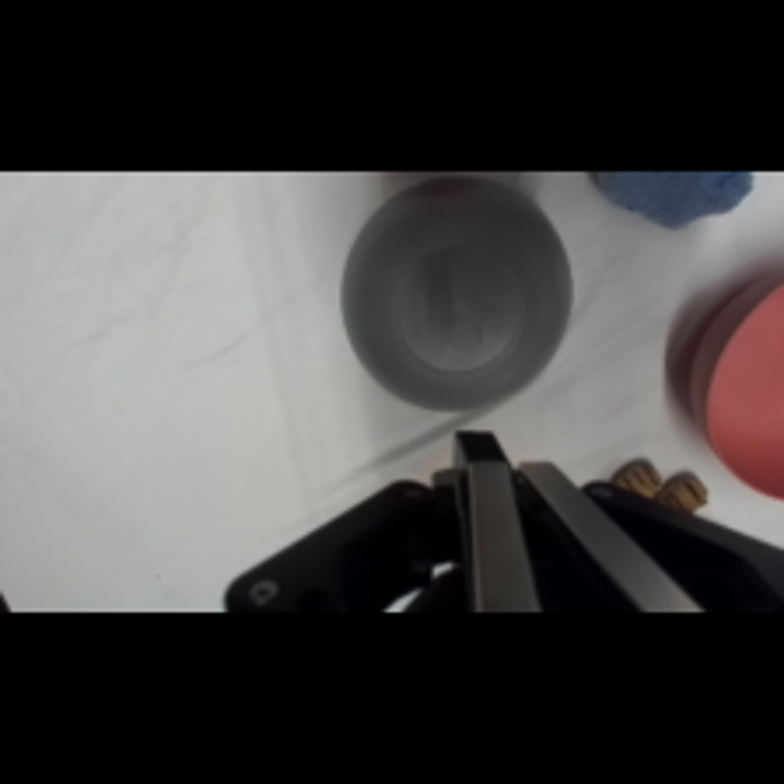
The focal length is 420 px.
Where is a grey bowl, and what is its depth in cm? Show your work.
Location: (460, 288)
Edges: (344, 294), (572, 294)
Size in pixels = 572 - 344 = 228 px
Physical size ≈ 15.5 cm
Depth = focal length * physical size / size in pixels = 420 * 15.5 / 228 = 28.6 cm
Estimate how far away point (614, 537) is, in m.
0.086
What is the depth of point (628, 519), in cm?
10.1
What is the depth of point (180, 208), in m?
0.322
